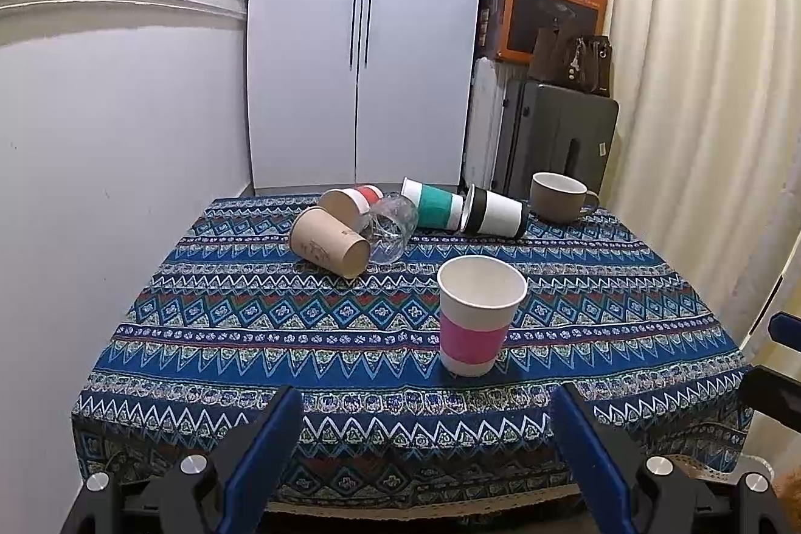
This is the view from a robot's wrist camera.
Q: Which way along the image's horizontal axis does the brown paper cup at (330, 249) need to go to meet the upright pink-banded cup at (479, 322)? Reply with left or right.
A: right
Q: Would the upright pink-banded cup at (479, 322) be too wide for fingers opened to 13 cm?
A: Nope
